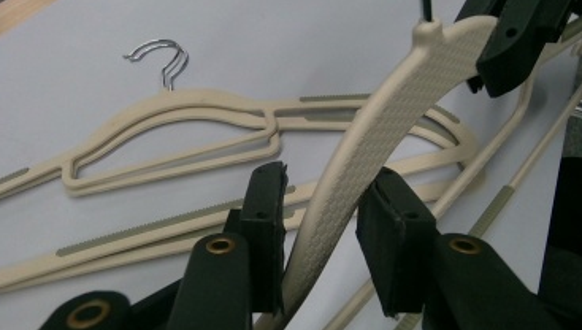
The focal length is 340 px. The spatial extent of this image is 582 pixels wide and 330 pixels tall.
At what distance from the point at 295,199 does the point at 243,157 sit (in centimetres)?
5.1

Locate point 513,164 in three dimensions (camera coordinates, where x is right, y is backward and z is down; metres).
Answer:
(0.155, -0.241, -0.001)

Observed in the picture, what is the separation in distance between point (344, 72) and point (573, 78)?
18.6 centimetres

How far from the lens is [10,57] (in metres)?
0.318

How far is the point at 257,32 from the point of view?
332mm

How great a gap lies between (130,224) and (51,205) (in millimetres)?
61

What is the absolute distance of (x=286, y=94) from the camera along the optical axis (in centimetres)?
28.4

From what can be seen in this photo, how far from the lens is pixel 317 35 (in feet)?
1.070

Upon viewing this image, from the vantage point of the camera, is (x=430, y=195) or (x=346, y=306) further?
(x=430, y=195)

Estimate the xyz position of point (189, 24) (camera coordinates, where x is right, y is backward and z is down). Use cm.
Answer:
(-10.1, -34.1, -14.0)

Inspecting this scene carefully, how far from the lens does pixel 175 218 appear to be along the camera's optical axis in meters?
0.220

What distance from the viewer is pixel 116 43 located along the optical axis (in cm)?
32.7

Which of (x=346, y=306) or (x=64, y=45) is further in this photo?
(x=64, y=45)

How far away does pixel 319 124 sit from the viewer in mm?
258

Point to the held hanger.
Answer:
[362,151]

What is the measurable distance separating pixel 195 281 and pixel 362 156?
1.68 inches

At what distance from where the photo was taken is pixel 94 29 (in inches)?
13.39
